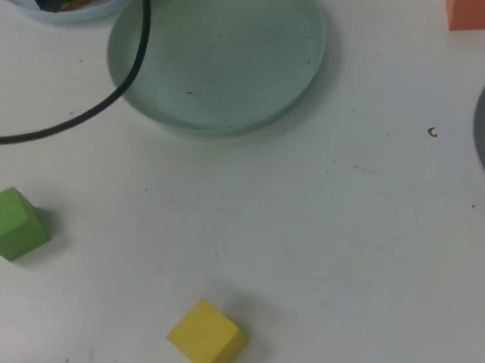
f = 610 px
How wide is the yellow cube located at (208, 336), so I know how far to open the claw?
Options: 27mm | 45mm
45mm

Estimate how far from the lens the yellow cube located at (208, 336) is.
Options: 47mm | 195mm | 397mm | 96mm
397mm

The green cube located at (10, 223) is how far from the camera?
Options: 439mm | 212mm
439mm

